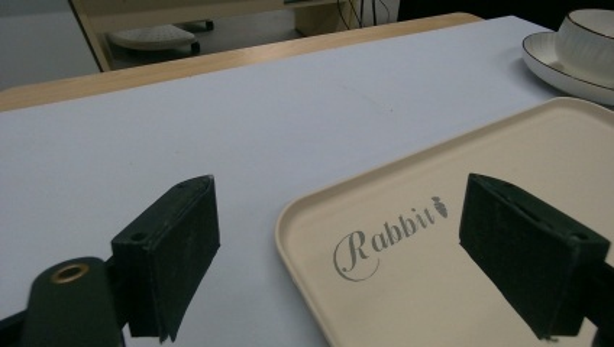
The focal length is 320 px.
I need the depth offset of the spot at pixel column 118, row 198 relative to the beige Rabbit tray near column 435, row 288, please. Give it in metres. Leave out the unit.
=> 0.042
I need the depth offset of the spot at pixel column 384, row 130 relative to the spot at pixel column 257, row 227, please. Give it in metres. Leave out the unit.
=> 0.087
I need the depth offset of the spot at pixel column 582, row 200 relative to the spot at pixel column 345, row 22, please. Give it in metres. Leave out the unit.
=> -1.329
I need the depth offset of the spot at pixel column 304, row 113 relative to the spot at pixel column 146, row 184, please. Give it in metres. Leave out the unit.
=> 0.077
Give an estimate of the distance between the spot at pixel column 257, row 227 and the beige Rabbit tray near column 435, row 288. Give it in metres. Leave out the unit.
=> 0.120
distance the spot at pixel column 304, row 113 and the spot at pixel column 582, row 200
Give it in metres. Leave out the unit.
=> 0.247
